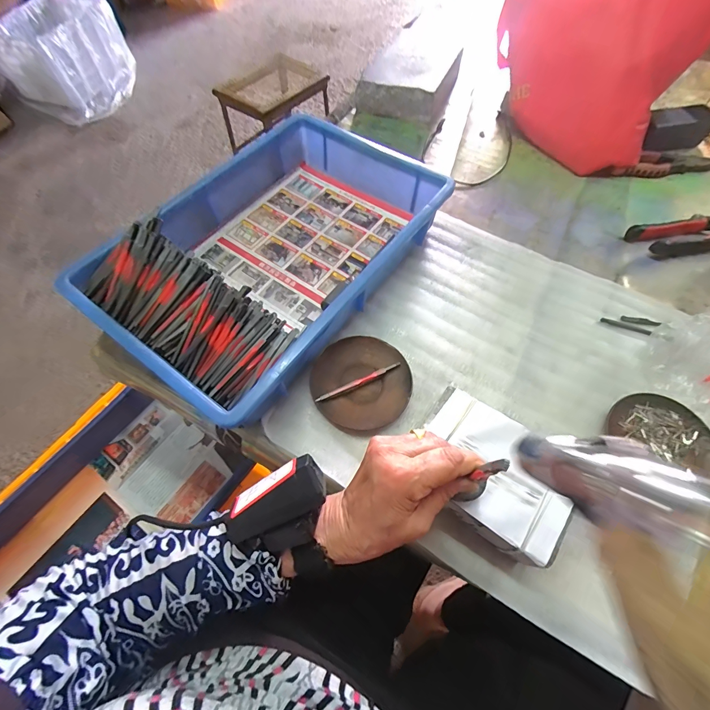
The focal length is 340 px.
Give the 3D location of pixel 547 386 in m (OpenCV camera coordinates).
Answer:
(0.233, 0.039, 0.411)

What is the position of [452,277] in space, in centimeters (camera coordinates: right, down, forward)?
(14.0, -11.1, 48.6)

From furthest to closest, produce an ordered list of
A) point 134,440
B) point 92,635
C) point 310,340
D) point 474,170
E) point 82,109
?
1. point 82,109
2. point 134,440
3. point 474,170
4. point 310,340
5. point 92,635

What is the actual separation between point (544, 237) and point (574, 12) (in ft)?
1.06

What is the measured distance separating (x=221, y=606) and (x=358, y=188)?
56.8cm

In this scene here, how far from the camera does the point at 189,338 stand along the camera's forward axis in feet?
1.21

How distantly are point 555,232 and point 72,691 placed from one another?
706 mm

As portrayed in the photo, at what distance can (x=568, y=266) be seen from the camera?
0.50m

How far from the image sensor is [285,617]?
337mm

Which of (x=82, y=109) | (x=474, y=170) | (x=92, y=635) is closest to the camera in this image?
(x=92, y=635)

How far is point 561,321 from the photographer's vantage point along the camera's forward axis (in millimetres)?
452

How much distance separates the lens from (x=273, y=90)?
1620 mm

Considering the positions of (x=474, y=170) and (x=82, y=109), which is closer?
(x=474, y=170)

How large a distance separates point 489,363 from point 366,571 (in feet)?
0.94

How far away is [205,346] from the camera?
37.1 centimetres

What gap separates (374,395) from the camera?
1.317ft

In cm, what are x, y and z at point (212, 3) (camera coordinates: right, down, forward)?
(-82.1, -202.0, 195.5)

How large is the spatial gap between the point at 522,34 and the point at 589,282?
41.8 centimetres

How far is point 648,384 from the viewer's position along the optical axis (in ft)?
1.33

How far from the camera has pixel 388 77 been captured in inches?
24.64

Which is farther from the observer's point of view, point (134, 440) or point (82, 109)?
point (82, 109)

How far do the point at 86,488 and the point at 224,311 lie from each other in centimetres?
50.5
